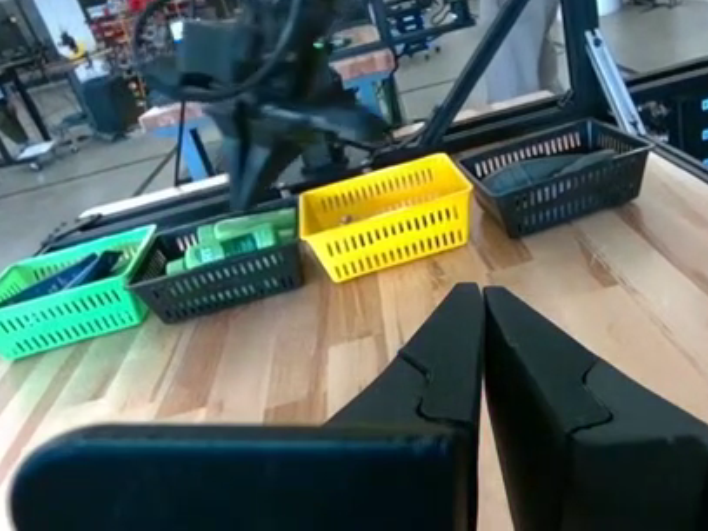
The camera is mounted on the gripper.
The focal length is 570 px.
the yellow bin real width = 143 mm
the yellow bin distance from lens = 481 mm
